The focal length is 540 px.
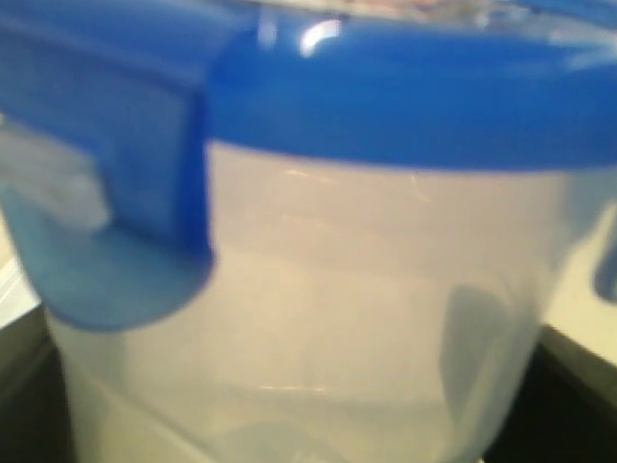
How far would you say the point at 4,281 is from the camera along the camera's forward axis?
0.30m

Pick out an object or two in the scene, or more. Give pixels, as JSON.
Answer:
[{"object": "container", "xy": [332, 320]}, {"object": "lid", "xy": [407, 101]}]

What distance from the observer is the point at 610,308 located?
305 mm

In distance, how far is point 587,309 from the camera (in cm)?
30.4

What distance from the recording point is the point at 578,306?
30.7 cm

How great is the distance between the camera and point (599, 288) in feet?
1.07

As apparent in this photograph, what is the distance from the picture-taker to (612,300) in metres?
0.32

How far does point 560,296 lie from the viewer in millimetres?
314
